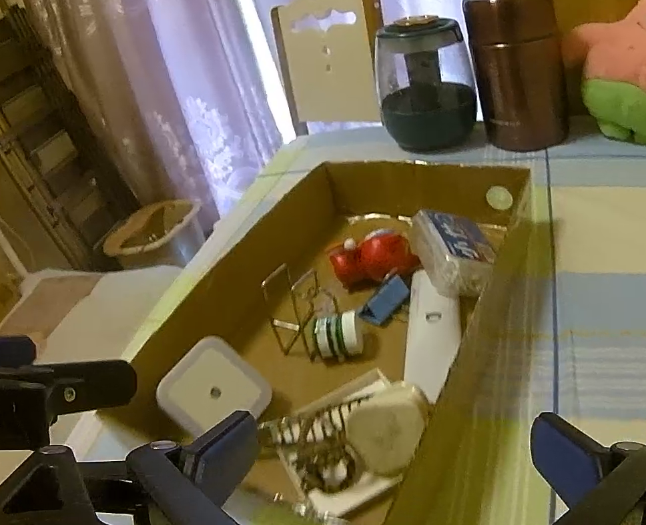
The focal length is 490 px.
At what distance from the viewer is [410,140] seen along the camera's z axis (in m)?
0.616

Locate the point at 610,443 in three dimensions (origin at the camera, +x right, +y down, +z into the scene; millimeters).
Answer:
(166, 105, 244)

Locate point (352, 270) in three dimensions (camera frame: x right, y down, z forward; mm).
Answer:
(25, 7, 415)

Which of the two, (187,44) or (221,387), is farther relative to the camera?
(187,44)

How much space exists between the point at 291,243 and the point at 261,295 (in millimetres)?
64

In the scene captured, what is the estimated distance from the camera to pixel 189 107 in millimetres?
1786

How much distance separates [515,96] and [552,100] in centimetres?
4.7

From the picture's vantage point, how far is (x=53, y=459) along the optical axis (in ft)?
0.259

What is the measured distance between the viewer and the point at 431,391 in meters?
0.302

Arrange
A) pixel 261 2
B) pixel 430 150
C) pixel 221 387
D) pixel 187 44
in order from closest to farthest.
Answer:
pixel 221 387
pixel 430 150
pixel 261 2
pixel 187 44

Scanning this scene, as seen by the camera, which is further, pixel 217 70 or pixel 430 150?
pixel 217 70

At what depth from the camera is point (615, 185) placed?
0.449 metres

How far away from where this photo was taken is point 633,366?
0.916ft

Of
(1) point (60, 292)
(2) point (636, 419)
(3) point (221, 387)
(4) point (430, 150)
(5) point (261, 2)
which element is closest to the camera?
(2) point (636, 419)

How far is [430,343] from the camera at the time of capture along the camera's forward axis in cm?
33.3

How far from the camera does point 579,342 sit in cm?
31.2

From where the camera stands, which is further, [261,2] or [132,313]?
[261,2]

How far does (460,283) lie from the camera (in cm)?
35.8

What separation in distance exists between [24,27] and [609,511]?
249.1 centimetres

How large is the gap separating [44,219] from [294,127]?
44.82 inches

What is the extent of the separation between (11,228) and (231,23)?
1133 millimetres

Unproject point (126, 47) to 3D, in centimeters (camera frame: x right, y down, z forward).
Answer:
(-77.5, -82.6, 169.6)

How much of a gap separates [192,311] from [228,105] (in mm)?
1511
